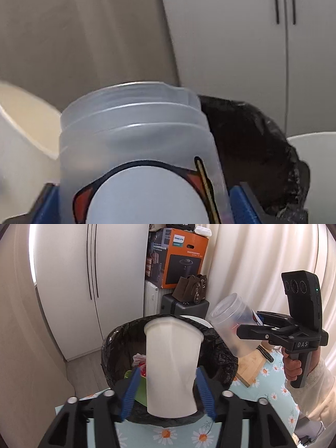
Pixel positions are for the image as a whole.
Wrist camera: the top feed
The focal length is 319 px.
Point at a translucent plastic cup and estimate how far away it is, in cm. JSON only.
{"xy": [143, 179], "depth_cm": 9.3}
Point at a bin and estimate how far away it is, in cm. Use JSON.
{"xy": [252, 127], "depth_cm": 27.5}
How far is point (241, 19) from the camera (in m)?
1.139
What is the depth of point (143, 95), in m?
0.106
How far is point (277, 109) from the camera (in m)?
1.296
